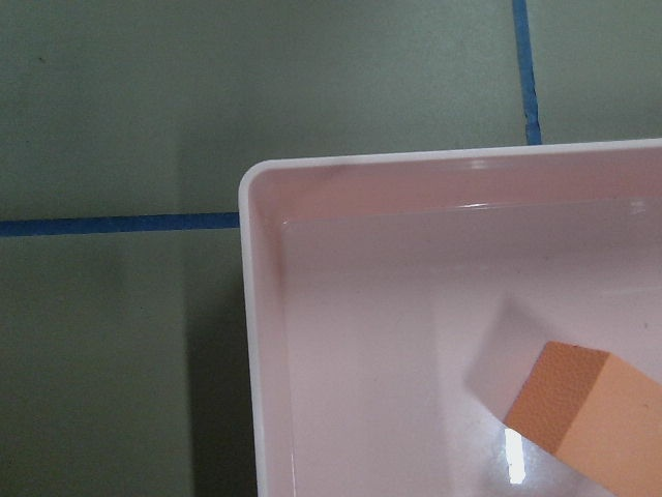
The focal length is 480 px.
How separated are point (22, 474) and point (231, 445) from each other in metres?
0.127

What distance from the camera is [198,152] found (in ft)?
1.027

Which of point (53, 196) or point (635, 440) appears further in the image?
point (53, 196)

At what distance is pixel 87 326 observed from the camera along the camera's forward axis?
11.80 inches

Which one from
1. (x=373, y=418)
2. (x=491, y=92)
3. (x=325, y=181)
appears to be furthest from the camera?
(x=491, y=92)

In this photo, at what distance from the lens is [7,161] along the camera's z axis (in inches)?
12.07

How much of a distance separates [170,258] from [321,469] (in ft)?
0.532

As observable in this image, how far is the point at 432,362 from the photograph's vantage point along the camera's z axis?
0.307 metres

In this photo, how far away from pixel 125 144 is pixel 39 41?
90 mm

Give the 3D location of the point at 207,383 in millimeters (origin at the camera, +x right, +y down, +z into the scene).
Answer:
(-77, 82, 300)

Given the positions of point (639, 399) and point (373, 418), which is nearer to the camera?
point (639, 399)

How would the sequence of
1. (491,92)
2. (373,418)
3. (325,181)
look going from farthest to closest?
(491,92) → (373,418) → (325,181)

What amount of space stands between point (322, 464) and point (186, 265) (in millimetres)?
150

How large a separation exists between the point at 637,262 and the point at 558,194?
0.256 feet

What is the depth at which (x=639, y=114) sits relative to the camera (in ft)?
1.086

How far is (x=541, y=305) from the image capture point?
314 mm

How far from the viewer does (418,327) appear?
1.012 feet

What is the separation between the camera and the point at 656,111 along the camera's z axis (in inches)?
13.07

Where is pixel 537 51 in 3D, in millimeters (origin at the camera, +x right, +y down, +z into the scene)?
(142, -138, 332)

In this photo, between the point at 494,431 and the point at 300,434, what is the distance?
123 mm

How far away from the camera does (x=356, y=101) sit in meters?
0.322

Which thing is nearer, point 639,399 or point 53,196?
point 639,399

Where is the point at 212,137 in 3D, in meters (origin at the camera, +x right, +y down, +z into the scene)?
(-0.078, -0.075, 0.315)
